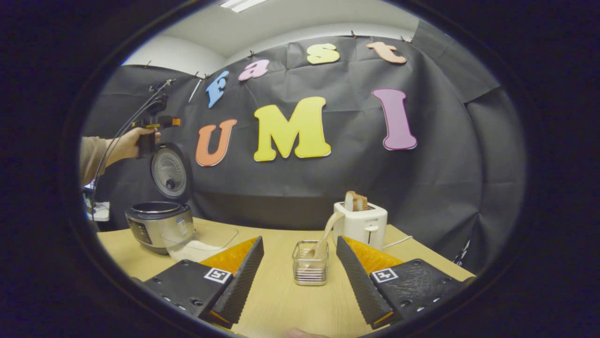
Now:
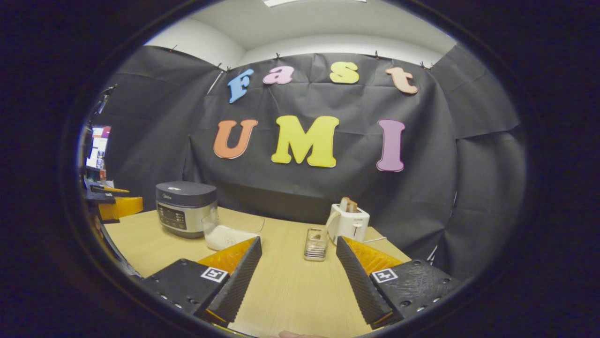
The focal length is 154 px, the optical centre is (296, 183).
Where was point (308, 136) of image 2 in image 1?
[292, 124]
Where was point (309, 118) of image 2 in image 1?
[290, 103]
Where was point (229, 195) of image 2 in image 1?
[216, 206]
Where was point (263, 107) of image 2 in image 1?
[240, 104]
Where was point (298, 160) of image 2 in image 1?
[284, 154]
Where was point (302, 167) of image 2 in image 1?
[291, 162]
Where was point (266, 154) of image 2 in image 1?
[248, 153]
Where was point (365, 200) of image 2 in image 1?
[377, 192]
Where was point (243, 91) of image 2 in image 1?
[221, 93]
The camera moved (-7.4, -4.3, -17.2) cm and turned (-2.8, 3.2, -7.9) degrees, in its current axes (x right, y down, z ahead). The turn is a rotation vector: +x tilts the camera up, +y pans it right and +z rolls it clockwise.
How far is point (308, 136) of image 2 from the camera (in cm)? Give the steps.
Match in image 1: (292, 124)
Lens distortion: too large to triangulate
Depth: about 78.2 cm
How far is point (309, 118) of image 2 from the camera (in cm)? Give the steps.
Match in image 1: (290, 103)
Lens distortion: too large to triangulate
Depth: about 78.5 cm
